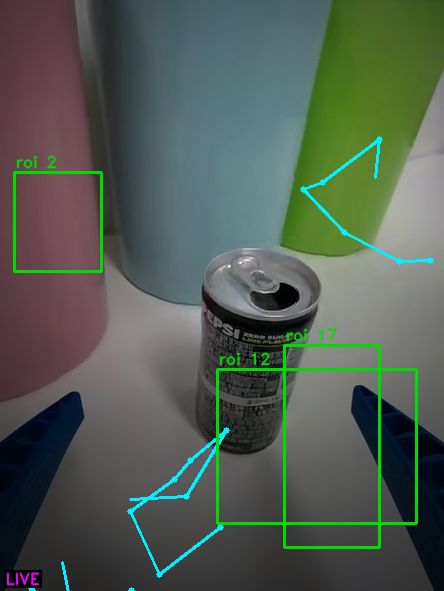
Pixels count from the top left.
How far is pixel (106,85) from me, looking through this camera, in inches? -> 9.1
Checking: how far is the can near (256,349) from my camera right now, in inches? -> 6.0
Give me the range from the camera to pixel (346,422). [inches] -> 8.7
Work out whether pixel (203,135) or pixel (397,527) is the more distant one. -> pixel (203,135)
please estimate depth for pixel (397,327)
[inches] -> 11.8
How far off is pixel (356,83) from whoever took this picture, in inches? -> 11.2
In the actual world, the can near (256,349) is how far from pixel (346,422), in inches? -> 4.3
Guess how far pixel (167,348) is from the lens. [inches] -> 10.6
